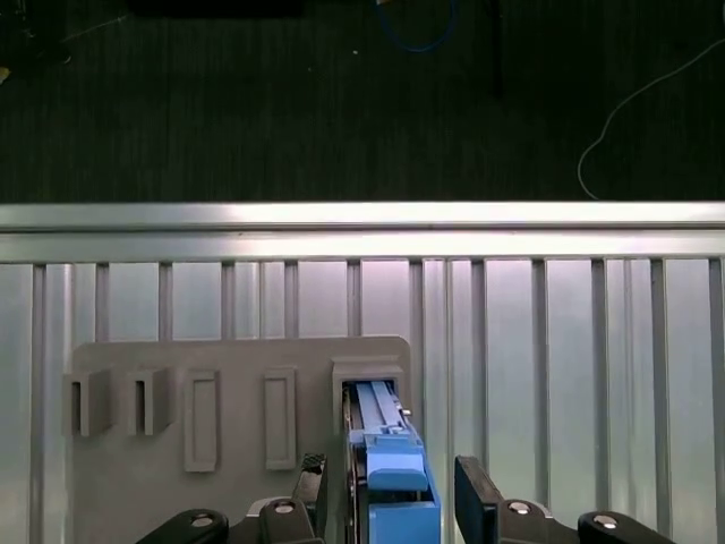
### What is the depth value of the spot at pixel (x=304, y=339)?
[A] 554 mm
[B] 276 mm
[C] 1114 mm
[B]

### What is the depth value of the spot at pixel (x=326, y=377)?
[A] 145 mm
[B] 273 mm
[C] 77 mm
[B]

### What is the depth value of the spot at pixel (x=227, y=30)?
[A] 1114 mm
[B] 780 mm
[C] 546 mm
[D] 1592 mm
[A]

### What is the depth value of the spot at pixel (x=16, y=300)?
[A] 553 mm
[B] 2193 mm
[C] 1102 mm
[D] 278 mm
[D]

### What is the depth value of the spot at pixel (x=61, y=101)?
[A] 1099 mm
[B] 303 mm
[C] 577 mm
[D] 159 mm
[A]

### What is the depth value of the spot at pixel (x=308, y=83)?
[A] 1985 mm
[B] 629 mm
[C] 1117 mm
[C]

